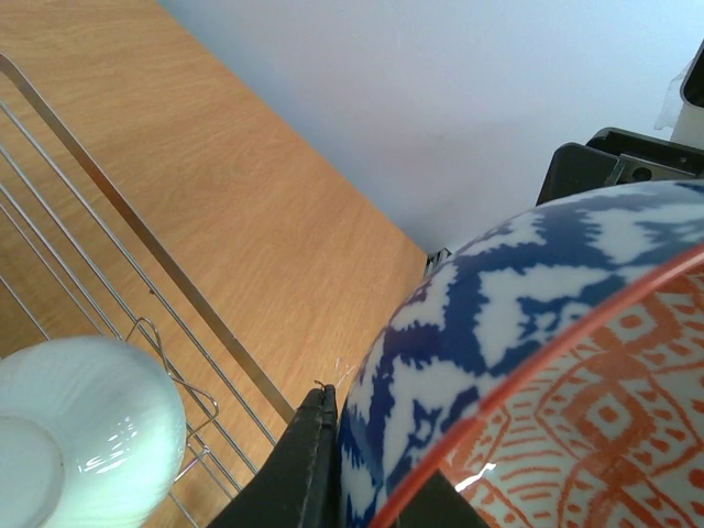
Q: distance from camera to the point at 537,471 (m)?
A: 0.123 m
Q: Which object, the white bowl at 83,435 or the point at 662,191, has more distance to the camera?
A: the white bowl at 83,435
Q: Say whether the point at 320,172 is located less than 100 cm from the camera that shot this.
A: yep
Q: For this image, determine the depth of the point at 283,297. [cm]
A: 50.2 cm
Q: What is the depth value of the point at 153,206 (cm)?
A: 45.3 cm
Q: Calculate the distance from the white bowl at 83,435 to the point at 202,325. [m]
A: 0.218 m
